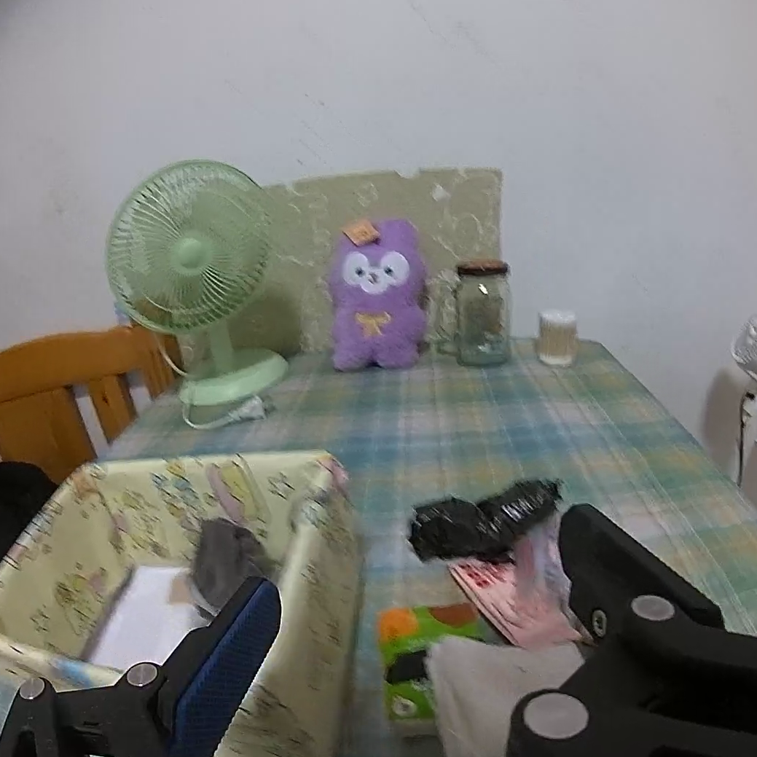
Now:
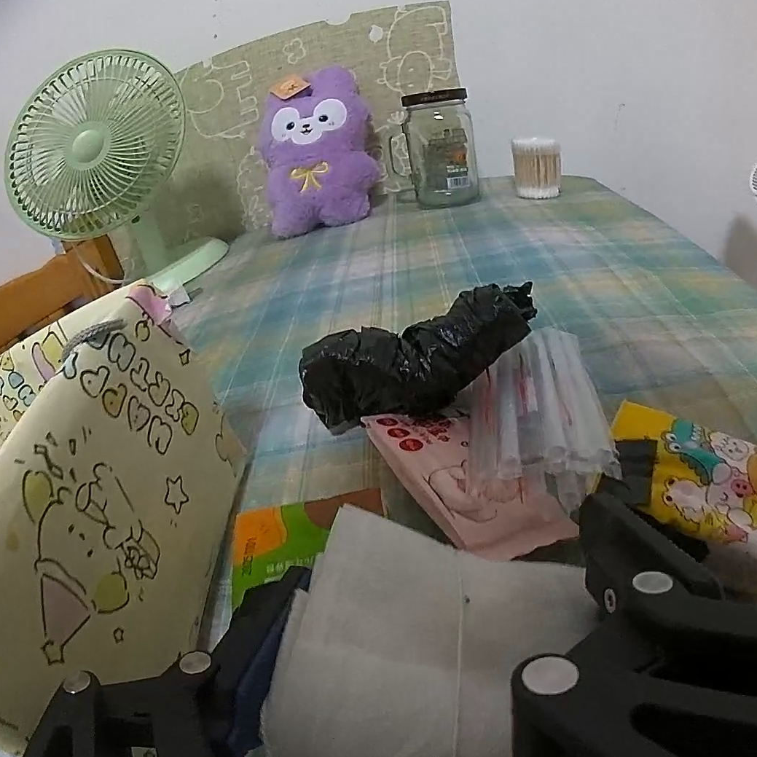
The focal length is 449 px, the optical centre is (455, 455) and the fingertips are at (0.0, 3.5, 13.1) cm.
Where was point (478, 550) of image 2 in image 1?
[525, 645]
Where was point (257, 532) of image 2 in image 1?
[397, 622]
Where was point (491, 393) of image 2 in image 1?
[528, 547]
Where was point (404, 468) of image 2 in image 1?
[479, 597]
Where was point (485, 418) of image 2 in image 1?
[525, 565]
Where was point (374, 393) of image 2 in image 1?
[460, 544]
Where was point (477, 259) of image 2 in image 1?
[512, 431]
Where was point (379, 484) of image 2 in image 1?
[459, 599]
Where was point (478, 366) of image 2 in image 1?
[525, 532]
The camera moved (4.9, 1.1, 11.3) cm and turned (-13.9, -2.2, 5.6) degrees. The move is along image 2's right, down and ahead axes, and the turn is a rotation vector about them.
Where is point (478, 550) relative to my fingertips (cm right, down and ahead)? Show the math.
Same point in image 1: (525, 645)
Lens distortion: too large to triangulate
Depth by eye: about 13.2 cm
Right of the camera = (x - centre x) * depth / focal length = (478 - 455) * 13.2 / 449 = 0.7 cm
Down from the camera = (y - centre y) * depth / focal length = (550 - 455) * 13.2 / 449 = 2.8 cm
From the fingertips = (right, down, depth) - fingertips = (0.7, 2.8, 13.2) - (0.0, 3.5, 13.1) = (0.7, -0.7, 0.1) cm
If I closed now, would that point be between the fingertips? yes
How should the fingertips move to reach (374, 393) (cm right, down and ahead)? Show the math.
Same point in image 1: (460, 544)
Lens distortion: small
Without the rotation = (460, 544) rotated by (13.9, 2.2, -5.6) degrees = (480, 432)
Shift in x = 480 - 374 = 106 px
Pixels from centre = 480 - 455 = 25 px
Depth = (focal length * move right - pixels from centre * move ahead) / shift = (449 * 4.9 - 25 * 11.3) / 106 = (2200.1 - 282.5) / 106 = 1917.6 / 106 = 18.1 cm
Right of the camera = (x - centre x) * depth / focal length = (374 - 455) * 18.1 / 449 = -3.3 cm
Down from the camera = (y - centre y) * depth / focal length = (393 - 455) * 18.1 / 449 = -2.5 cm
From the fingertips = (right, down, depth) - fingertips = (-3.3, -2.5, 18.1) - (0.0, 3.5, 13.1) = (-3.3, -6.0, 5.0) cm
If I closed now, would that point be between the fingertips? no
